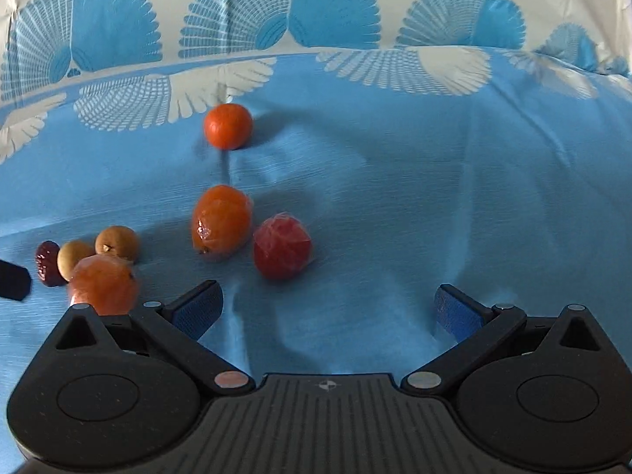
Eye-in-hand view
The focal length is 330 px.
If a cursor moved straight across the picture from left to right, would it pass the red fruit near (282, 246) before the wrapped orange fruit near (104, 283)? no
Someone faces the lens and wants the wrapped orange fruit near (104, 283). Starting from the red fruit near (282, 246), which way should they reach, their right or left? right
